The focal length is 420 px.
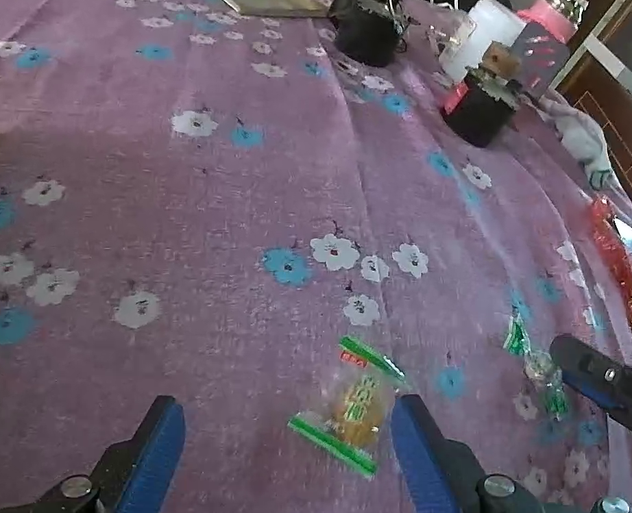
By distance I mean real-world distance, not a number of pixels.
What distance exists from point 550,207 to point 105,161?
0.344 m

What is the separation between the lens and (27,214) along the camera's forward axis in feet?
0.530

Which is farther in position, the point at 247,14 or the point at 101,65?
the point at 247,14

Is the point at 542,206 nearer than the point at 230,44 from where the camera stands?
No

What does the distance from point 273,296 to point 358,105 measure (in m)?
0.184

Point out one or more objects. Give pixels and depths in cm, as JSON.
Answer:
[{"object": "white cup", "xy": [487, 27], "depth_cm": 38.0}, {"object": "pink bottle", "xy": [548, 16], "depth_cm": 42.9}]

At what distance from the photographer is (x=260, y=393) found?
0.162m

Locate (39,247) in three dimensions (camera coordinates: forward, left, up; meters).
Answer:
(0.156, 0.120, 0.006)

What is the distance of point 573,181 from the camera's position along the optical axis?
16.46 inches

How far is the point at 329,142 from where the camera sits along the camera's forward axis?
0.877 ft

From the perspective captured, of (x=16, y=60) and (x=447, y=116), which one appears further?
(x=447, y=116)

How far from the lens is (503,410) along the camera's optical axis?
206mm

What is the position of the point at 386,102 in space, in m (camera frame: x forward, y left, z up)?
(0.327, -0.058, 0.126)

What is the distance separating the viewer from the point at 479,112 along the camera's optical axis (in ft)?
1.111

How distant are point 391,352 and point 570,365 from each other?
0.102 metres

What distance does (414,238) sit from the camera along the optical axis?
0.822ft

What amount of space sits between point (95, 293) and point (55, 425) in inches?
2.26

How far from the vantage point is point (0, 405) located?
11.6 cm
